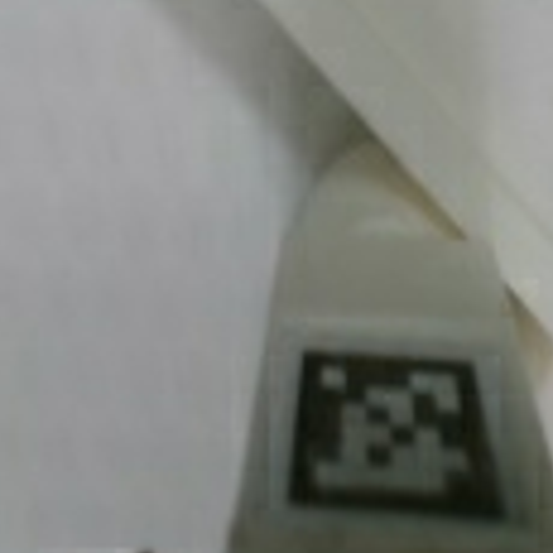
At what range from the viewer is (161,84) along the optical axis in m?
0.135

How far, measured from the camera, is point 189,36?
132 mm

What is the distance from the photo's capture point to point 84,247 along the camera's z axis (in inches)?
5.59

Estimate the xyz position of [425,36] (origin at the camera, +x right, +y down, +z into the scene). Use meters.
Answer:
(0.020, -0.019, 0.103)

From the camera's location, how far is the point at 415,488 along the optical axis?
0.065 m

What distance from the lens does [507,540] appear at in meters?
0.060

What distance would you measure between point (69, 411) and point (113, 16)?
0.143 ft

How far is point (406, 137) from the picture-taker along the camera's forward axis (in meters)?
0.106

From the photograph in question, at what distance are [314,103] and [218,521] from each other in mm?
51

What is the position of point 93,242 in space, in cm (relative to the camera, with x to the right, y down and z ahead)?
(-3.3, -0.4, 14.2)

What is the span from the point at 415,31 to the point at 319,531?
0.053 metres

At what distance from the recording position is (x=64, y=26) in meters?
0.134

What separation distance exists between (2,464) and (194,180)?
50 millimetres

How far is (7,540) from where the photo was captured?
0.155m

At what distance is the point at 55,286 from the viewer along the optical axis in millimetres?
144

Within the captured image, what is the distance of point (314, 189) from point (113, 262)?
0.125 ft

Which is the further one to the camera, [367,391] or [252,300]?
[252,300]

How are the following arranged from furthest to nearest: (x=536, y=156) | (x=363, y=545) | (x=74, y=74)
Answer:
(x=74, y=74), (x=536, y=156), (x=363, y=545)

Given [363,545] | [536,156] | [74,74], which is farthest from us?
[74,74]

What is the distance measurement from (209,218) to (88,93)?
24 mm

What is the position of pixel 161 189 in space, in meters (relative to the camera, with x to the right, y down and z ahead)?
(-0.020, -0.009, 0.138)

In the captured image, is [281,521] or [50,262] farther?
[50,262]

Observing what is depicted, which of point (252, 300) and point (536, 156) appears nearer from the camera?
point (536, 156)
